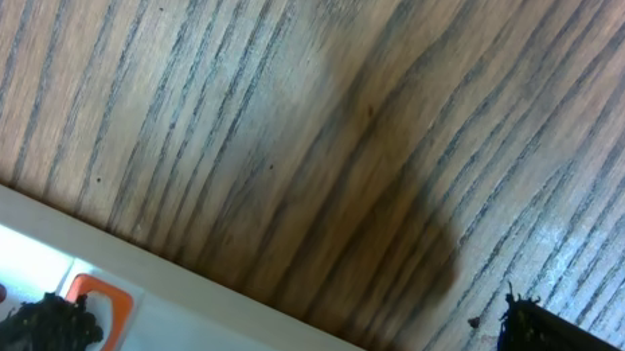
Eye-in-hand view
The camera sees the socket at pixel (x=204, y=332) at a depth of 10 cm.
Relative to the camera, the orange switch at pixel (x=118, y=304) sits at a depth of 10 cm.
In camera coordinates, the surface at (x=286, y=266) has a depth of 12 cm.
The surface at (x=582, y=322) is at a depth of 12 cm.
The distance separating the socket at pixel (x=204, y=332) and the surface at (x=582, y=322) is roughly 10 cm.
